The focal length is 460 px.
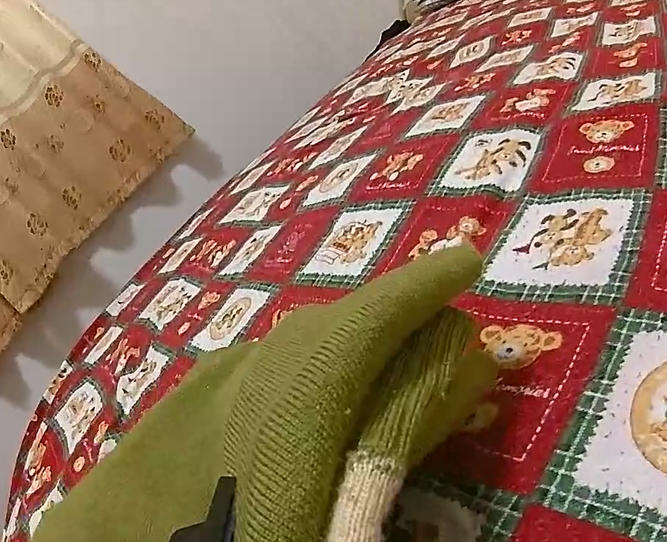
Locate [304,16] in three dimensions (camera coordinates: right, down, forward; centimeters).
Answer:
(-10.6, -130.1, 203.9)

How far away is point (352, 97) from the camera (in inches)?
34.98

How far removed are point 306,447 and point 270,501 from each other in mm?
13

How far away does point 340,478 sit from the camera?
0.084m

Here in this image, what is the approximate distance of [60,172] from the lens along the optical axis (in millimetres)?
1366

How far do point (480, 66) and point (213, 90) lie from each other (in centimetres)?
146.3

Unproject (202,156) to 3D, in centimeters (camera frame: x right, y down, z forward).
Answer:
(-51.0, -48.0, 175.4)

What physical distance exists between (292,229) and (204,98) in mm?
1515

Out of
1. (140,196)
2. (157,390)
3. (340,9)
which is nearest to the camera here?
(157,390)

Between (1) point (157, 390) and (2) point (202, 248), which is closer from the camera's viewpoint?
(1) point (157, 390)

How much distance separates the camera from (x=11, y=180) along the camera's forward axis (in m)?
1.246

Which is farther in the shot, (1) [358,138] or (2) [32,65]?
(2) [32,65]

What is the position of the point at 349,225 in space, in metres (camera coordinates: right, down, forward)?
(0.014, -0.040, 0.393)

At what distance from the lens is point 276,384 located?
0.323 feet

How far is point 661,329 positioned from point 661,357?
0.015 meters

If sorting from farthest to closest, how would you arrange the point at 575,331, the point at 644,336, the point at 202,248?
the point at 202,248 > the point at 575,331 > the point at 644,336

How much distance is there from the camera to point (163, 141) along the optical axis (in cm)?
159.3

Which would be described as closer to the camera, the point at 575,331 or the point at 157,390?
the point at 575,331

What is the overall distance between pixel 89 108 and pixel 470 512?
1732 millimetres

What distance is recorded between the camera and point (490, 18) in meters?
0.770

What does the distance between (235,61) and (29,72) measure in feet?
2.851

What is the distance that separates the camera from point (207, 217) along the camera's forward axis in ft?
2.632

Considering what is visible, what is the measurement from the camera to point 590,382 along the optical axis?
15.8cm
